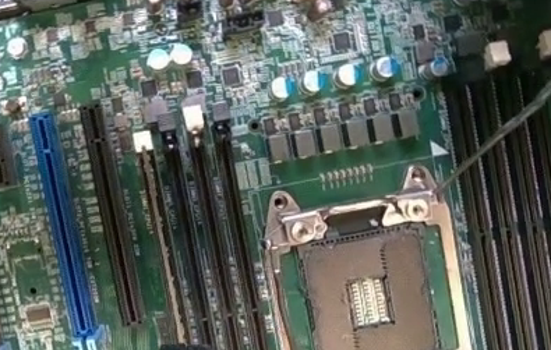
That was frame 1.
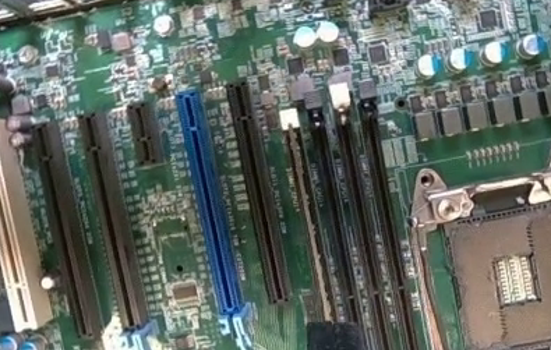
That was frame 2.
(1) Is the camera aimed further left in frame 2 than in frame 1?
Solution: yes
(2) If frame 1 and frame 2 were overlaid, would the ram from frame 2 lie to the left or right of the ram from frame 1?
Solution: right
